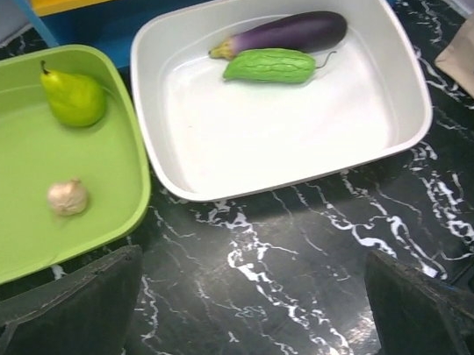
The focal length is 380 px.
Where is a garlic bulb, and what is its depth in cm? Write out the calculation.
Pixel: (66, 194)
Opposite edges: (64, 183), (71, 214)
Size in pixels = √((71 - 64)² + (214 - 183)²) = 32 px
Physical size ≈ 4.2 cm
Distance = focal length · physical size / size in pixels = 380 · 4.2 / 32 = 49.9 cm
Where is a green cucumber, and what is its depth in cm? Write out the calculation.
Pixel: (268, 65)
Opposite edges: (229, 62), (319, 67)
Size in pixels = √((319 - 229)² + (67 - 62)²) = 90 px
Physical size ≈ 13.0 cm
Distance = focal length · physical size / size in pixels = 380 · 13.0 / 90 = 54.9 cm
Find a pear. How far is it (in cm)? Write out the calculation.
Pixel: (76, 98)
Opposite edges: (61, 122), (77, 74)
Size in pixels = √((77 - 61)² + (122 - 74)²) = 51 px
Physical size ≈ 7.0 cm
Distance = focal length · physical size / size in pixels = 380 · 7.0 / 51 = 52.2 cm
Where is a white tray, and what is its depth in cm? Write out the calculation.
Pixel: (244, 138)
Opposite edges: (138, 120), (412, 52)
Size in pixels = √((412 - 138)² + (120 - 52)²) = 282 px
Physical size ≈ 36.3 cm
Distance = focal length · physical size / size in pixels = 380 · 36.3 / 282 = 48.9 cm
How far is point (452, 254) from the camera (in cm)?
50.2
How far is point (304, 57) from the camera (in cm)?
53.5
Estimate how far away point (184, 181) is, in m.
0.516
